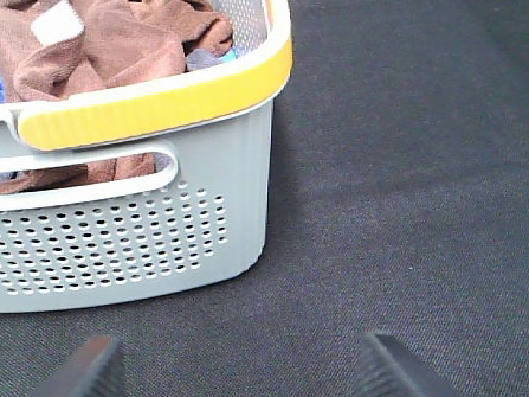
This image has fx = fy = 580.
Which side, right or left, should the arm veer to deliberately nudge the small white tag at (58, 24)?
Answer: left
If the arm jogs its gripper a bit to the left in the camera image, does that move it away from or toward the small white tag at (58, 24)?
Answer: toward
